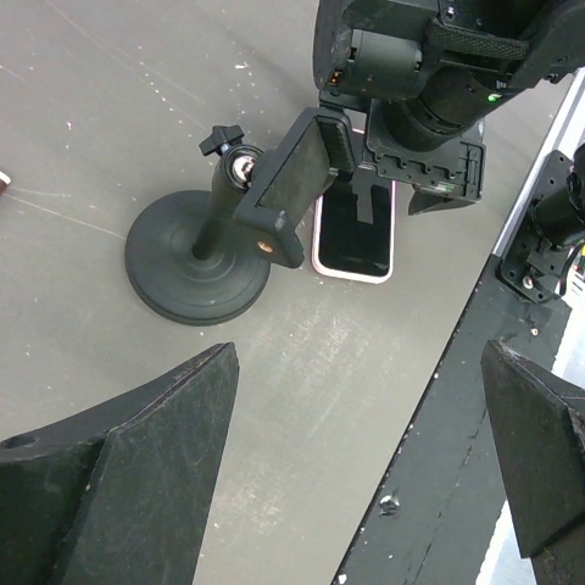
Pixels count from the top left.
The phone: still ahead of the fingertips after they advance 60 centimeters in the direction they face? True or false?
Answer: false
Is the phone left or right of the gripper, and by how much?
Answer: left 0.3 centimeters
